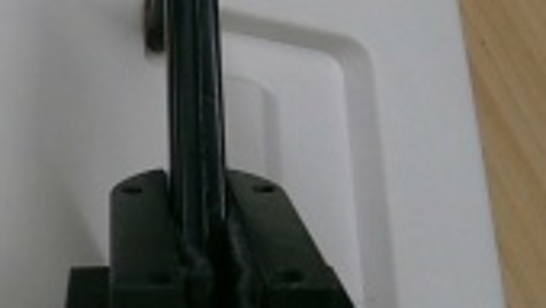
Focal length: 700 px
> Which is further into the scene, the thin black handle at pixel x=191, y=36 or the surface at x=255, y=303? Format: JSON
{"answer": "thin black handle at pixel x=191, y=36"}
